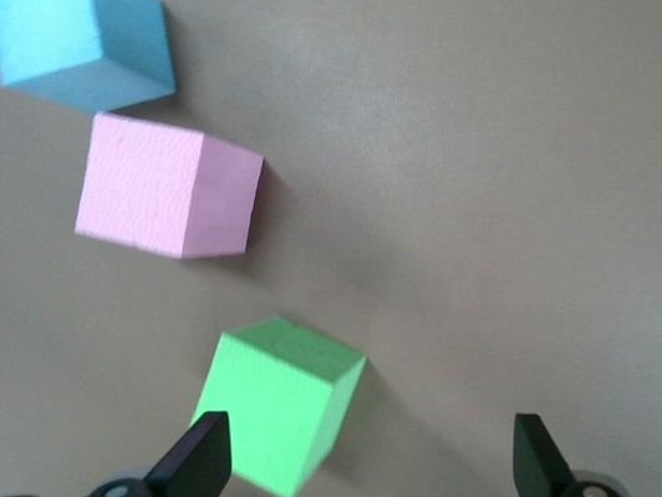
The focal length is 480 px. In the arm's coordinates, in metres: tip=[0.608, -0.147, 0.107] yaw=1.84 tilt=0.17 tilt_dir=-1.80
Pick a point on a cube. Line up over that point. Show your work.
Cube: at (283, 380)
Where the gripper would land: (414, 365)
Error right in the picture ≈ -0.053 m
Error up in the picture ≈ 0.006 m (measured in the arm's xy plane; from this camera angle, the point appears below the landing spot)
Picture right, in the arm's axes = (cos(yaw), sin(yaw)) = (cos(1.84), sin(1.84)) = (-0.266, 0.964)
Picture up, in the arm's axes = (-sin(yaw), cos(yaw)) = (-0.964, -0.266)
Move = error right × picture right + error up × picture up = -0.053 × (-0.266, 0.964) + 0.006 × (-0.964, -0.266) = (0.008, -0.053) m
Goal = tip + move = (0.608, -0.147) + (0.008, -0.053) = (0.616, -0.200) m
Distance to move = √(0.008² + (-0.053)²) = 0.054 m
Lined up already (within 0.02 m)? 0.054 ≥ 0.02, so no
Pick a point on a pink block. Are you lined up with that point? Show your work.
Pink block: at (167, 189)
Where the gripper would land: (414, 365)
Error right in the picture ≈ -0.109 m
Error up in the picture ≈ 0.097 m
Picture right, in the arm's axes = (cos(yaw), sin(yaw)) = (cos(1.84), sin(1.84)) = (-0.266, 0.964)
Picture up, in the arm's axes = (-sin(yaw), cos(yaw)) = (-0.964, -0.266)
Move = error right × picture right + error up × picture up = -0.109 × (-0.266, 0.964) + 0.097 × (-0.964, -0.266) = (-0.065, -0.131) m
Goal = tip + move = (0.608, -0.147) + (-0.065, -0.131) = (0.543, -0.278) m
Distance to move = √((-0.065)² + (-0.131)²) = 0.146 m
Lined up (within 0.02 m)? 0.146 ≥ 0.02, so no
